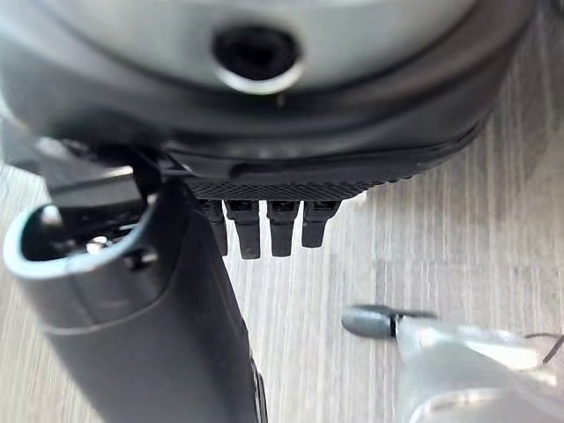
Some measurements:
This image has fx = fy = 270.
What's the camera depth reading for the point at (319,325) in mm? Digits only.
611
Need the closer of the point at (213,85) and the point at (216,298) to the camera.
point at (213,85)
i need the depth for the point at (438,316)
Use mm. Digits only.
555
I want to know how far the point at (354,382) is from the camera. Use mm. Digits only.
563
Say the depth of the point at (63,322). Use mm. Digits only.
49
what is distance between the point at (354,382) and the point at (216,298)
Use mm. Digits only.
617
